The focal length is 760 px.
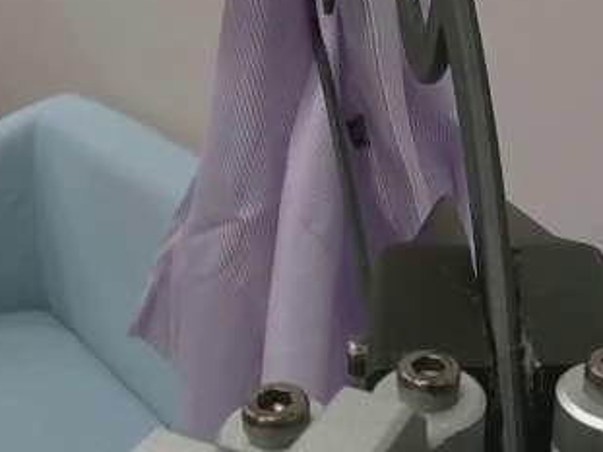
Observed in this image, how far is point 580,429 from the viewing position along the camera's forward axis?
11.3cm

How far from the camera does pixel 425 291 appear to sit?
14.7cm

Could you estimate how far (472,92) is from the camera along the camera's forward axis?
16.6 cm

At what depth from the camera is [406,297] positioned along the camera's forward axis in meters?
0.146

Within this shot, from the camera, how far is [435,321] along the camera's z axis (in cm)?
13.9

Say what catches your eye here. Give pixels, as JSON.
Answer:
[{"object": "hanger", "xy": [481, 177]}]
